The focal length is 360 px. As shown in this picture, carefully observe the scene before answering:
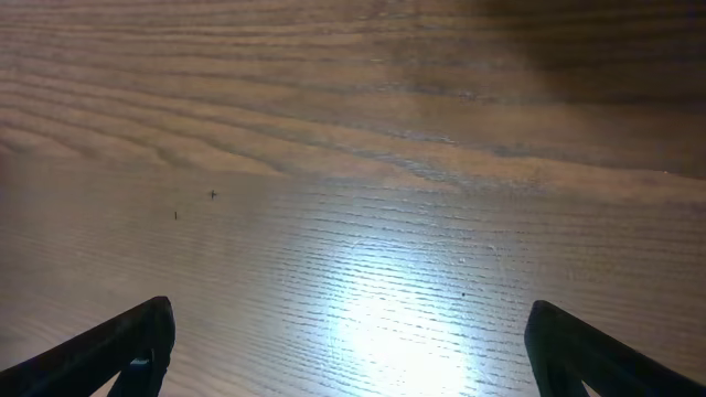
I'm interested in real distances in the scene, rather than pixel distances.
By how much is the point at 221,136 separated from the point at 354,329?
0.153 meters

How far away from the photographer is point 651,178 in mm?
164

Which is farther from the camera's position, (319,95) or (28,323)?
(28,323)

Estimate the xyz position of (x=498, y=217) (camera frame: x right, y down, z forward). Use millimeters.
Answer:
(78, 11, 188)

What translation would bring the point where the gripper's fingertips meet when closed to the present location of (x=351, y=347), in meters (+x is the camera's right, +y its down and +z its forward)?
(0.001, 0.062, 0.134)

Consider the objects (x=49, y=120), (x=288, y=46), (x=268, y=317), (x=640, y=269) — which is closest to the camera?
(x=640, y=269)

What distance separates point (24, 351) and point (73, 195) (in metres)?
0.187

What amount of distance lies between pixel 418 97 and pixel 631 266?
134 millimetres

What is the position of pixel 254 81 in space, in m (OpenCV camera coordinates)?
(-0.060, -0.072, 0.223)

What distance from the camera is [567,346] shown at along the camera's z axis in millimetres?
78

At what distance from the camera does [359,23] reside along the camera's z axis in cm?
19.7

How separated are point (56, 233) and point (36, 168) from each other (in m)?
0.058

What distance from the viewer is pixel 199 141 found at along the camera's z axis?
0.244 meters

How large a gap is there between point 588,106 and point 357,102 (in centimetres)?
11.4

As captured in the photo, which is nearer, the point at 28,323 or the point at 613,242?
the point at 613,242

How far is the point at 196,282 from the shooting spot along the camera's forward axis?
0.263m

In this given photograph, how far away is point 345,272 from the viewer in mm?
222

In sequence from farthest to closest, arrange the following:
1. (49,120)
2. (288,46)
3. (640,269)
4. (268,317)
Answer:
(49,120) > (268,317) > (288,46) > (640,269)

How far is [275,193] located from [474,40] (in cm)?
14.4

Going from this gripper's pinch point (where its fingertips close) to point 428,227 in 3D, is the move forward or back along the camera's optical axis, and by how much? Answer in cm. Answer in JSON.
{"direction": "forward", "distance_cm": 10.6}

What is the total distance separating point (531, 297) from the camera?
18.9cm

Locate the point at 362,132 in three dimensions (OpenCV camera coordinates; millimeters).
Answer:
(7, -37, 206)

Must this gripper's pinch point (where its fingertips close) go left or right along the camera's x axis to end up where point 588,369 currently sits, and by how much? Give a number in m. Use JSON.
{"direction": "right", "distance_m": 0.048}

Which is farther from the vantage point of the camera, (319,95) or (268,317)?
(268,317)

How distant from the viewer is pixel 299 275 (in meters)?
0.234

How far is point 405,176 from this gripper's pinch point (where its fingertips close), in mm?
120

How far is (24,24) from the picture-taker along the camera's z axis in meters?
0.281
